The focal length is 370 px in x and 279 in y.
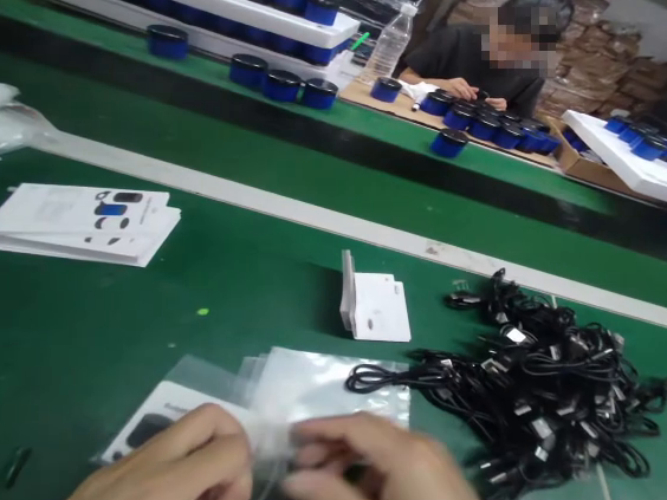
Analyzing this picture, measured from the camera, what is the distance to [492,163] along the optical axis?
2.173 feet

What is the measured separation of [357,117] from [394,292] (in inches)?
18.70

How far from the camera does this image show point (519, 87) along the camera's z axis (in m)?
0.93

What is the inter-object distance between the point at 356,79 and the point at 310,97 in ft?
0.80

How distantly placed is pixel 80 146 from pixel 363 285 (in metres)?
0.34

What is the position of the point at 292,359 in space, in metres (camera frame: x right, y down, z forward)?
(-0.026, 0.105, 0.319)

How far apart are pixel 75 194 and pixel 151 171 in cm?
7.8

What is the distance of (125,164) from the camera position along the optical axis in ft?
1.36

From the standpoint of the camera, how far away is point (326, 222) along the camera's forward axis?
0.42 metres

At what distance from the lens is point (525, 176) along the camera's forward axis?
662 mm

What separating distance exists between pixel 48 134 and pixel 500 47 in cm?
94.9

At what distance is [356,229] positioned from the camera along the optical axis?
42.8cm

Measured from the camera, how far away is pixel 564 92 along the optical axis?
332.5cm

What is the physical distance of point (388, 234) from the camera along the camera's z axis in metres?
0.43

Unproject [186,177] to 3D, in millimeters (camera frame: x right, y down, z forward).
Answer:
(-156, -105, 423)

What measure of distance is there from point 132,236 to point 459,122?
67.0cm

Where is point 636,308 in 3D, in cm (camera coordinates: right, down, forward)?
(39.2, 10.6, 44.9)

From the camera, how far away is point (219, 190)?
1.374ft
